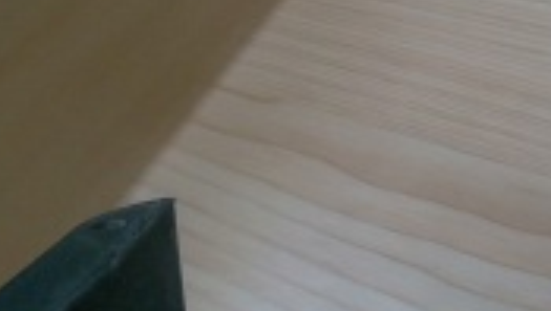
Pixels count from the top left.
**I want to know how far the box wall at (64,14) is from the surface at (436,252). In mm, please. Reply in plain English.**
The distance is about 105 mm.

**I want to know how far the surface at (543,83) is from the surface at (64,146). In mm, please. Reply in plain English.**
The distance is about 135 mm.

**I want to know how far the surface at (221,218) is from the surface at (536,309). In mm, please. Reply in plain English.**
The distance is about 88 mm.

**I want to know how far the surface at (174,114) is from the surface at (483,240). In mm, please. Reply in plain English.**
The distance is about 100 mm.

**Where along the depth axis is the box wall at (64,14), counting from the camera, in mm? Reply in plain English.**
Around 172 mm.

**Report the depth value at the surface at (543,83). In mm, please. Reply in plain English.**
The depth is 200 mm.

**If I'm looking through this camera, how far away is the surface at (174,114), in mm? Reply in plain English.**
215 mm.

